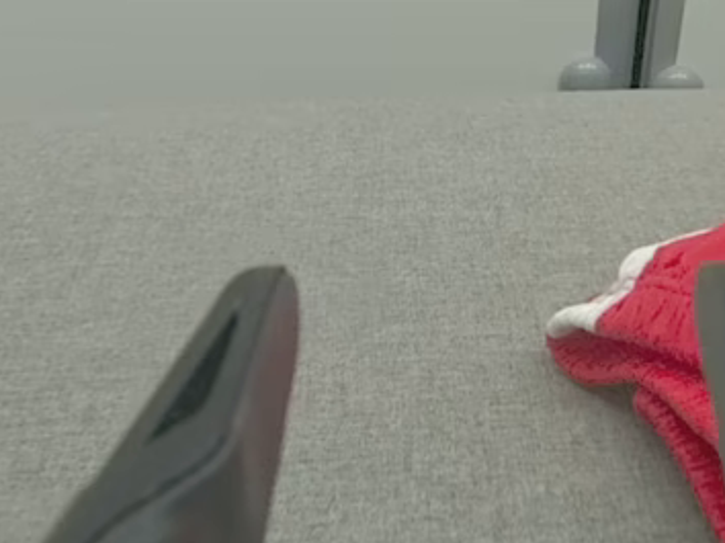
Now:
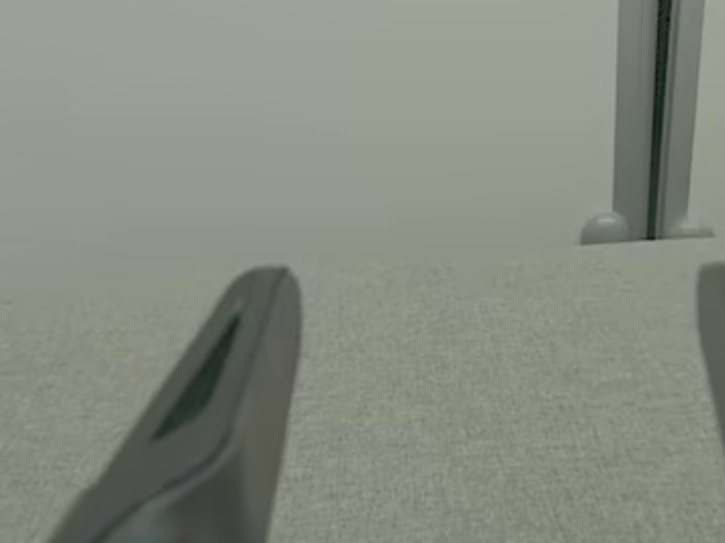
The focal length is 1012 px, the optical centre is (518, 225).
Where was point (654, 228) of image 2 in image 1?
[639, 75]
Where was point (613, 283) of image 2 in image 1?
[579, 138]
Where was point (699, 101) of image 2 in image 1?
out of view
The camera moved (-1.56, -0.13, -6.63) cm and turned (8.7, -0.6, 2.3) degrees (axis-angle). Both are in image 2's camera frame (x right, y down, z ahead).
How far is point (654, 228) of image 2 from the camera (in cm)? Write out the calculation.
In image 1: (639, 75)
Lens distortion: small
Corrected for the turn = (639, 75) rotated by (-8.7, 0.6, -2.3) degrees = (645, 225)
Parallax in x = 645 - 654 = -9 px, too small to triangulate
Estimated depth: about 85.8 cm
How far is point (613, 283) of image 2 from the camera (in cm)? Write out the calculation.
In image 1: (579, 138)
Lens distortion: small
Corrected for the turn = (579, 138) rotated by (-8.7, 0.6, -2.3) degrees = (589, 289)
Parallax in x = 589 - 613 = -24 px
Pixels from centre = 589 - 518 = 71 px
Depth = (focal length * move right - pixels from centre * move ahead) / parallax = (1012 * (-1.56) - 71 * (-6.63)) / (-24) = (-1578.72 - (-470.73)) / (-24) = -1107.99 / (-24) = 46.2 cm
